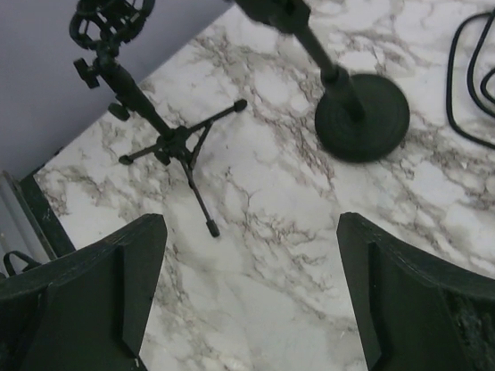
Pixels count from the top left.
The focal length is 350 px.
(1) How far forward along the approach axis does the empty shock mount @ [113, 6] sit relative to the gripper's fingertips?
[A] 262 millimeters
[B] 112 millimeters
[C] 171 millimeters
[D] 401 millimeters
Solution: A
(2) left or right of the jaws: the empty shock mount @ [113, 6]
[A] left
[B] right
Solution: A
